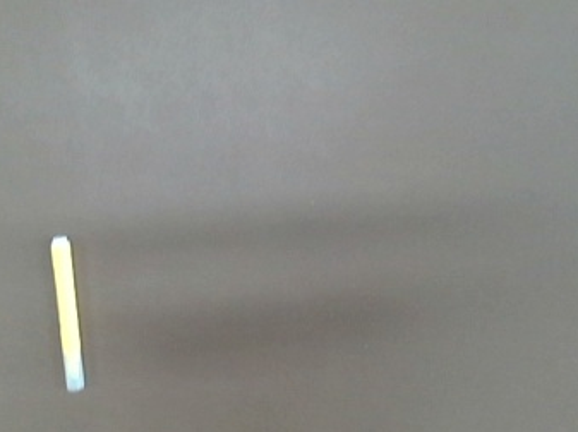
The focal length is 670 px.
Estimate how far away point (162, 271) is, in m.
0.567
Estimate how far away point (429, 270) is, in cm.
56.4
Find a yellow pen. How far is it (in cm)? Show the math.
Pixel: (66, 314)
Edges: (59, 235), (76, 392)
Size in pixels = √((76 - 59)² + (392 - 235)²) = 158 px
Real size ≈ 13.8 cm
Depth = focal length · real size / size in pixels = 670 · 13.8 / 158 = 58.5 cm
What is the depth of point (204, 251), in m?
0.565
